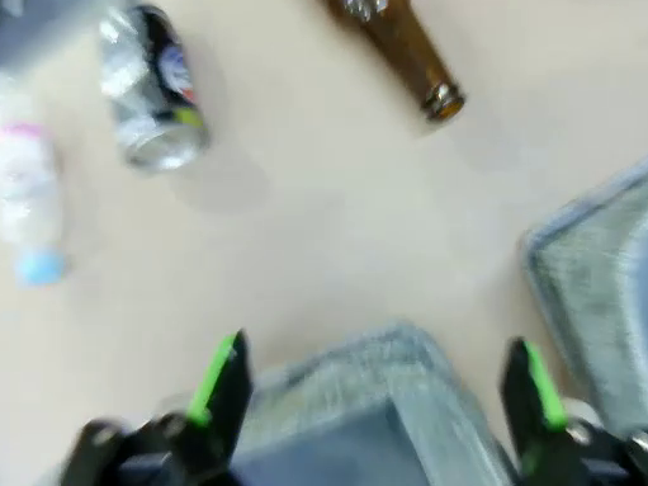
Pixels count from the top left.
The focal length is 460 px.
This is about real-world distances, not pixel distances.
distance from the spot at <616, 114> to the spot at <362, 324> is roughly 22.1 cm
The distance of the spot at <17, 402> from the spot at <590, 99> is about 49.4 cm.
Seen from the camera, the spot at <487, 18> lies at a depth of 27.5 cm.
The spot at <590, 99> has a depth from the camera of 26.0 cm.
